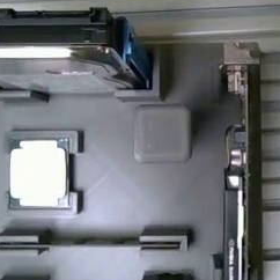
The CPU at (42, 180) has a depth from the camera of 364 mm.
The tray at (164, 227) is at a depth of 367 mm.
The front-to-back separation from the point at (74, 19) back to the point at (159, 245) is 116 mm.
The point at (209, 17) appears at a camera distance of 369 mm.
